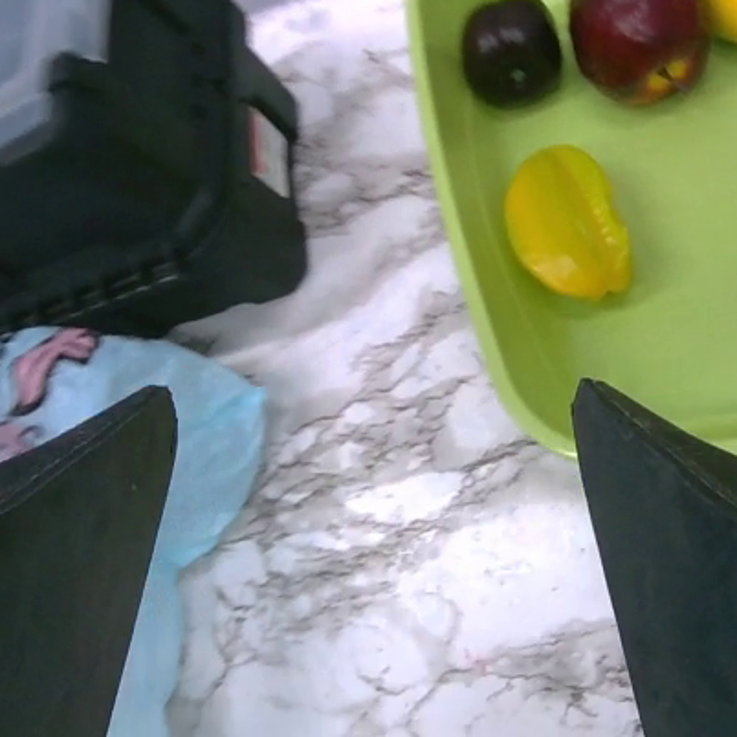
(1) Sweeping upward from the bottom border of the picture, would the dark red fruit at (x=640, y=24) be reached after the small ridged yellow fruit at (x=569, y=220)?
Solution: Yes.
(2) Scanning the image from left to right, is the dark red fruit at (x=640, y=24) passed before the dark purple fruit at (x=512, y=48)?
Solution: No.
(3) Scanning the photo from the right edge inward, does the dark red fruit at (x=640, y=24) show up earlier than the dark purple fruit at (x=512, y=48)?
Solution: Yes.
(4) Which thirds line could the small ridged yellow fruit at (x=569, y=220) reach without crossing the centre of the frame: left or right?
Solution: Right.
